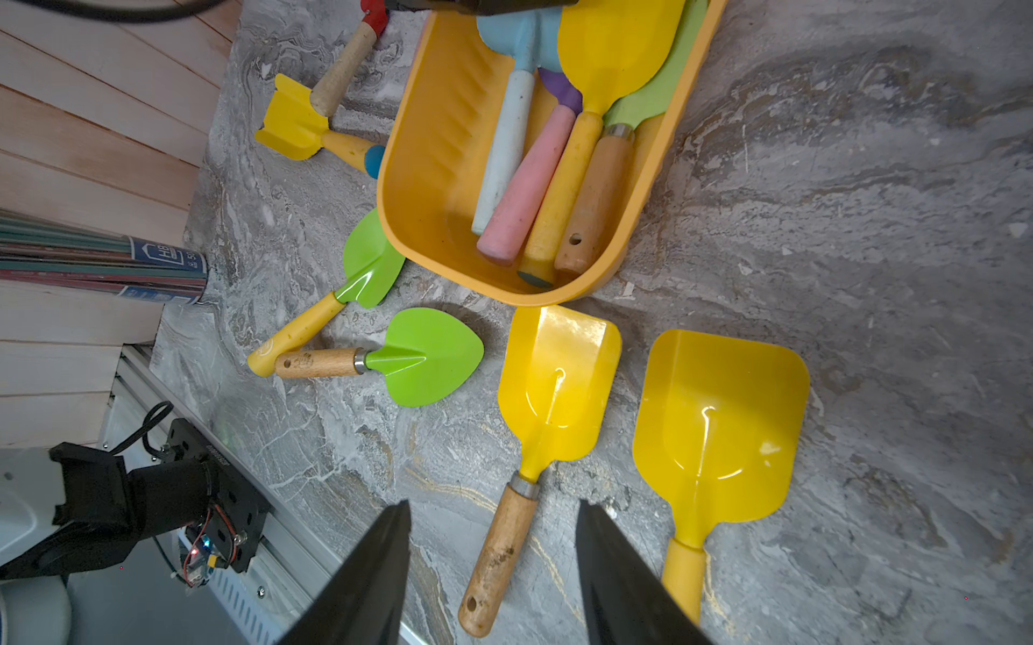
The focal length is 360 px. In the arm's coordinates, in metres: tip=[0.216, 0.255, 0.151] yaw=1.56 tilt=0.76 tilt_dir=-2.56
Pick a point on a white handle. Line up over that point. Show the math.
White handle: pixel (511, 130)
Spot straight below the gripper: (607, 440)
Offset right in the image ≈ -0.048 m
Offset up in the image ≈ 0.183 m
Image right, in the arm's axes = (cos(yaw), sin(yaw)) = (cos(1.56), sin(1.56)) = (0.011, 1.000)
Image up, in the arm's axes = (-sin(yaw), cos(yaw)) = (-1.000, 0.011)
Move = offset right · image right + offset up · image up = -0.048 · (0.011, 1.000) + 0.183 · (-1.000, 0.011) = (-0.184, -0.046) m
Target = tip + move = (0.216, 0.255) + (-0.184, -0.046) = (0.032, 0.209) m
Length of the move = √((-0.184)² + (-0.046)²) = 0.190 m
Lined up to begin with (within 0.02 m)? 0.190 ≥ 0.02, so no
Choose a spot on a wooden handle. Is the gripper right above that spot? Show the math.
Wooden handle: pixel (507, 534)
Spot straight below the gripper: (607, 440)
Offset right in the image ≈ -0.056 m
Offset up in the image ≈ -0.053 m
Image right, in the arm's axes = (cos(yaw), sin(yaw)) = (cos(1.56), sin(1.56)) = (0.011, 1.000)
Image up, in the arm's axes = (-sin(yaw), cos(yaw)) = (-1.000, 0.011)
Move = offset right · image right + offset up · image up = -0.056 · (0.011, 1.000) + (-0.053) · (-1.000, 0.011) = (0.052, -0.057) m
Target = tip + move = (0.216, 0.255) + (0.052, -0.057) = (0.268, 0.198) m
Length of the move = √(0.052² + (-0.057)²) = 0.077 m
Lined up (within 0.02 m)? 0.077 ≥ 0.02, so no
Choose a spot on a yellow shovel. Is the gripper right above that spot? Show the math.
Yellow shovel: pixel (726, 391)
Spot straight below the gripper: (607, 440)
Offset right in the image ≈ 0.063 m
Offset up in the image ≈ 0.030 m
Image right, in the arm's axes = (cos(yaw), sin(yaw)) = (cos(1.56), sin(1.56)) = (0.011, 1.000)
Image up, in the arm's axes = (-sin(yaw), cos(yaw)) = (-1.000, 0.011)
Move = offset right · image right + offset up · image up = 0.063 · (0.011, 1.000) + 0.030 · (-1.000, 0.011) = (-0.029, 0.063) m
Target = tip + move = (0.216, 0.255) + (-0.029, 0.063) = (0.187, 0.318) m
Length of the move = √((-0.029)² + 0.063²) = 0.069 m
Lined up (within 0.02 m)? 0.069 ≥ 0.02, so no
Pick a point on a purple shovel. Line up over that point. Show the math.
Purple shovel: pixel (500, 243)
Spot straight below the gripper: (607, 440)
Offset right in the image ≈ -0.052 m
Offset up in the image ≈ 0.111 m
Image right, in the arm's axes = (cos(yaw), sin(yaw)) = (cos(1.56), sin(1.56)) = (0.011, 1.000)
Image up, in the arm's axes = (-sin(yaw), cos(yaw)) = (-1.000, 0.011)
Move = offset right · image right + offset up · image up = -0.052 · (0.011, 1.000) + 0.111 · (-1.000, 0.011) = (-0.112, -0.051) m
Target = tip + move = (0.216, 0.255) + (-0.112, -0.051) = (0.104, 0.204) m
Length of the move = √((-0.112)² + (-0.051)²) = 0.123 m
Lined up to begin with (within 0.02 m)? 0.123 ≥ 0.02, so no
